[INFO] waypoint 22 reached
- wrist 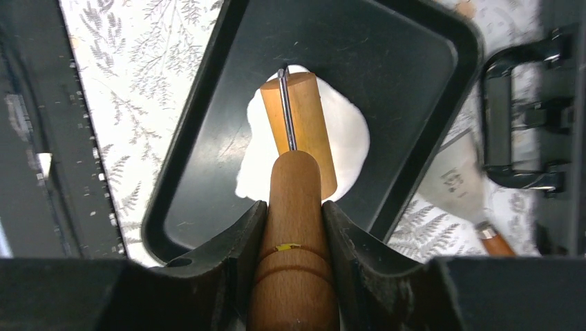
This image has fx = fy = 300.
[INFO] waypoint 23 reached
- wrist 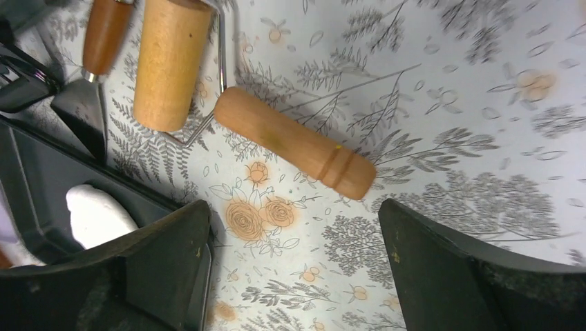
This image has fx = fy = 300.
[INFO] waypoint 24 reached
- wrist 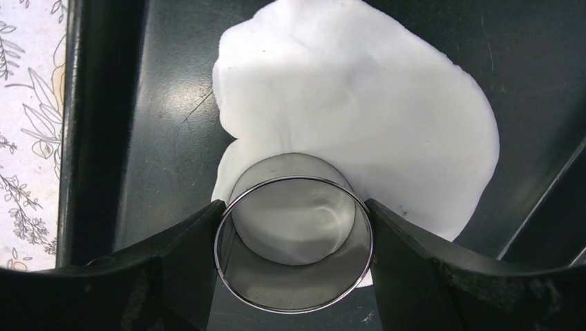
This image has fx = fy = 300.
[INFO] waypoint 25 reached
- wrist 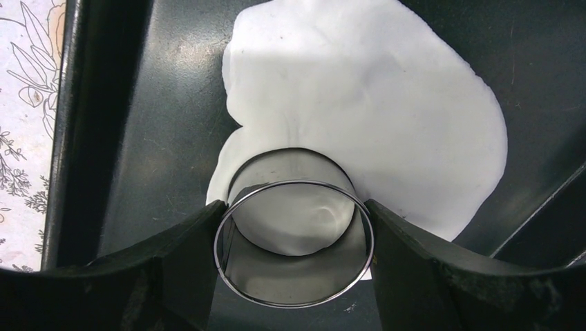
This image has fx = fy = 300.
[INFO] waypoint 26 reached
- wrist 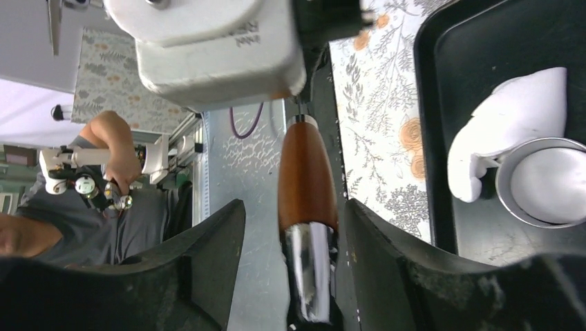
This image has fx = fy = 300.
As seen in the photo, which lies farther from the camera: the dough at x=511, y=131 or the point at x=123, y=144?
The point at x=123, y=144.
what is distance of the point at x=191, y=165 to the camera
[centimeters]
~91.6 cm.
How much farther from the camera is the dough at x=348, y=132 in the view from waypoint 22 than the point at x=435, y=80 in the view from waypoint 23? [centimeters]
12.6 cm.
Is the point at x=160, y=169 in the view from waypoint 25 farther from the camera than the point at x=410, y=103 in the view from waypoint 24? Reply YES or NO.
YES.
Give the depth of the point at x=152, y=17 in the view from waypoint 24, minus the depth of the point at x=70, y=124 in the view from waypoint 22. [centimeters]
-17.9 cm.
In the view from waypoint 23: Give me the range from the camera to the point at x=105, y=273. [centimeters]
~7.0 cm.
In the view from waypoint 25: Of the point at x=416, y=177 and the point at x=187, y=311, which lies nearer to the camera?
The point at x=187, y=311.
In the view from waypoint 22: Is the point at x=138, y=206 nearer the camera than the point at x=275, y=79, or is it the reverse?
The point at x=275, y=79.
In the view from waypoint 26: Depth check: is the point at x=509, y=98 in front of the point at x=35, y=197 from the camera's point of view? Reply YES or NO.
YES.
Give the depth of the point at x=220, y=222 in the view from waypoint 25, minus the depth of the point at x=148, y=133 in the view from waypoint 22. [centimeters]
-19.8 cm.
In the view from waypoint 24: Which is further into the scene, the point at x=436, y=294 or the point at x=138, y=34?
The point at x=138, y=34.
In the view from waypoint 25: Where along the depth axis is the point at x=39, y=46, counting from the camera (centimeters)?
~12.1 cm.
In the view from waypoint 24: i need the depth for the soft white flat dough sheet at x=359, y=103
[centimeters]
~12.8 cm.
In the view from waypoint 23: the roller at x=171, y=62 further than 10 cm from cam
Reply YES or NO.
YES.
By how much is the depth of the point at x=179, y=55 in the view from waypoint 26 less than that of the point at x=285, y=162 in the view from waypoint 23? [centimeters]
16.5 cm.
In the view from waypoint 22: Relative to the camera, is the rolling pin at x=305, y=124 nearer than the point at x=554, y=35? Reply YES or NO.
YES.
